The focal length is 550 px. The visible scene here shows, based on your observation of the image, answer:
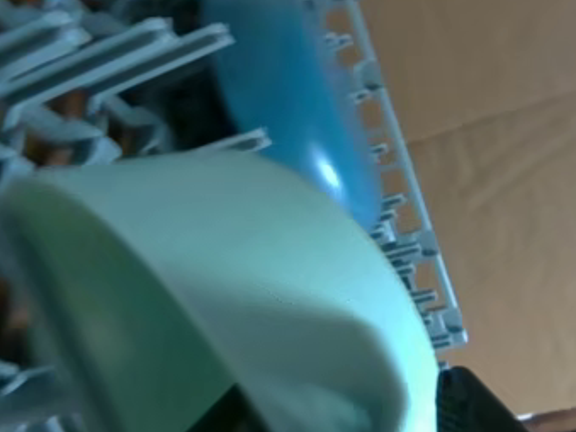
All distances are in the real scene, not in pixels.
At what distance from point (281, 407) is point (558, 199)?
632 mm

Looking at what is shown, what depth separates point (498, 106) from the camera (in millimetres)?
616

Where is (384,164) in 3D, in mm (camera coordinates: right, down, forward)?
(103, -55, 575)

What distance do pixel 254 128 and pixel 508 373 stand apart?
580 mm

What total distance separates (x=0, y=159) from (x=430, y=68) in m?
0.506

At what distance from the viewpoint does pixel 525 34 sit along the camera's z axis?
58.5cm

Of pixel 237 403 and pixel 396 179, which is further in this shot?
pixel 396 179

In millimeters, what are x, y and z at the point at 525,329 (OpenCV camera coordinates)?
(307, 146, 684)

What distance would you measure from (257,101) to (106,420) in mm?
196

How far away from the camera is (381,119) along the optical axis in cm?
57.7

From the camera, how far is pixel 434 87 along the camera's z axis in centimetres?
63.3

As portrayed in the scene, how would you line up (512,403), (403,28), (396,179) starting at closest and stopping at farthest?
(396,179) < (403,28) < (512,403)

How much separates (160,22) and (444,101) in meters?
0.480

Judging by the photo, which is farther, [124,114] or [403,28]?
[403,28]

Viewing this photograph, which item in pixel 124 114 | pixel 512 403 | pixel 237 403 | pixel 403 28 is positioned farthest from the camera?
pixel 512 403

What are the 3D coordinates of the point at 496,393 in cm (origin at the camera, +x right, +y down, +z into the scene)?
(28.4, 24.1, 72.5)

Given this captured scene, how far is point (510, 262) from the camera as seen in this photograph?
2.179 ft

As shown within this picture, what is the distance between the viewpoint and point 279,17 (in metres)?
0.313

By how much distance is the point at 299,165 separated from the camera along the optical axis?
0.993ft

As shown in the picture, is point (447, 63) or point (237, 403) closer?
point (237, 403)

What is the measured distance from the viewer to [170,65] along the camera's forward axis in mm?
281

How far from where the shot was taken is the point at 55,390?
0.464 feet

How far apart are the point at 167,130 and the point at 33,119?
8.3cm
